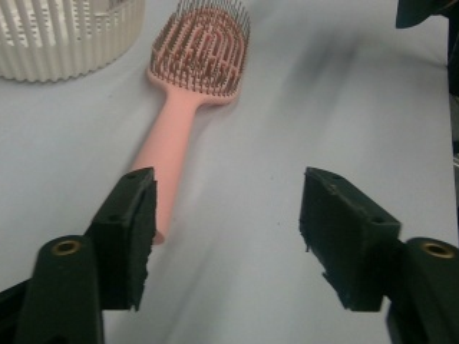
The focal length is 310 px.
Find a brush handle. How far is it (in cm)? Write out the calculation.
Location: (162, 151)
Edge pixels: (136, 157), (180, 169)
Apparent size = sqrt((180 - 136)**2 + (169 - 157)**2) = 46 px
Real size ~ 2.5 cm
Distance = focal length * real size / apparent size = 310 * 2.5 / 46 = 16.8 cm
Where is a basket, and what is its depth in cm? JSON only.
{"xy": [30, 39], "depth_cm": 18.4}
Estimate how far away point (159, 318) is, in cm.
15.0
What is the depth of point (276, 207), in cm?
19.8
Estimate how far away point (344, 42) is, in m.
0.335
